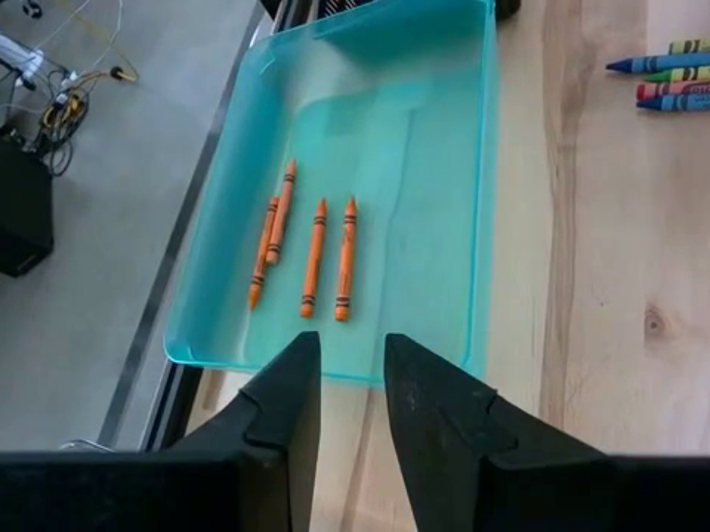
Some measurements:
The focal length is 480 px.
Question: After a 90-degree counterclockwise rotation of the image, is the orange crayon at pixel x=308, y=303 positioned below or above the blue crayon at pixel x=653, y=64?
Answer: Below.

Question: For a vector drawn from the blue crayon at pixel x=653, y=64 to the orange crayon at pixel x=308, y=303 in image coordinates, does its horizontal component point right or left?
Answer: Left.

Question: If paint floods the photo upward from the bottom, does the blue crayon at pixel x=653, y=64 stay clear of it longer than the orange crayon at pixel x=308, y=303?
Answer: Yes.

